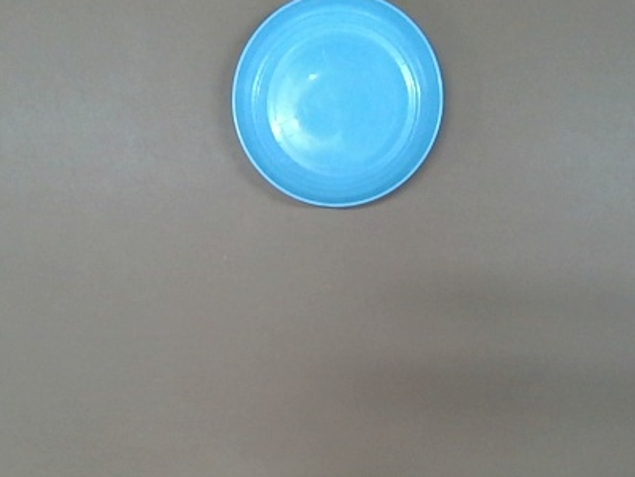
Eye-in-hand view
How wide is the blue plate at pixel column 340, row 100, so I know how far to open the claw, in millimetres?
Approximately 201 mm.
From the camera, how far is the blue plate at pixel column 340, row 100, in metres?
Estimated at 0.598 m.
